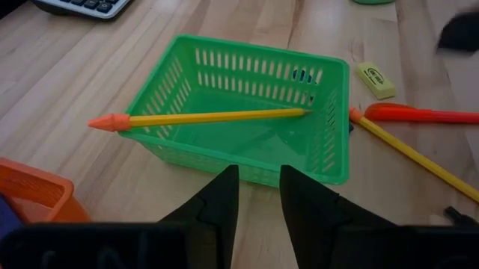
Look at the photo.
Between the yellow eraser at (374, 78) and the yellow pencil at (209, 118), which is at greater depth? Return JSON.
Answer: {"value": "yellow eraser"}
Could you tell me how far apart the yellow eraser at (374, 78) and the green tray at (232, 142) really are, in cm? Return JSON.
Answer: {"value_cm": 17.2}
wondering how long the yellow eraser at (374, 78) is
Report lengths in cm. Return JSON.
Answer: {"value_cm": 5.3}
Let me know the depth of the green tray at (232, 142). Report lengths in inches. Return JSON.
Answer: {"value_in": 8.7}
